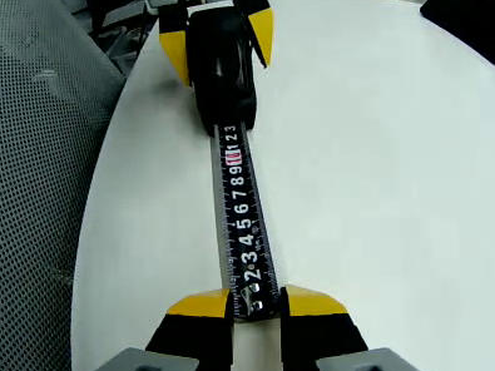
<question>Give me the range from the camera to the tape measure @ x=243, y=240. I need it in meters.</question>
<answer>0.137 meters</answer>
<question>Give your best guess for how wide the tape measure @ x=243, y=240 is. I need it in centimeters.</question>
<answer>2.5 centimeters</answer>
